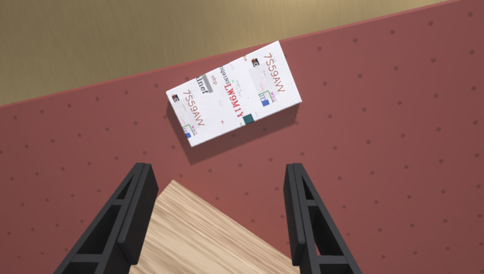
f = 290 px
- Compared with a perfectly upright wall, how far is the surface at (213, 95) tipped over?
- 90 degrees.
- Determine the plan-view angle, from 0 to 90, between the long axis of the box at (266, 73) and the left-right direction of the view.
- 23 degrees.
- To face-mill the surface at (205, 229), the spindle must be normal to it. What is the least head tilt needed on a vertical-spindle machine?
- 90 degrees.
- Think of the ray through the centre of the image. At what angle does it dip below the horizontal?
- 76 degrees.
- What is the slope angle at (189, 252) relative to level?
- 0 degrees.
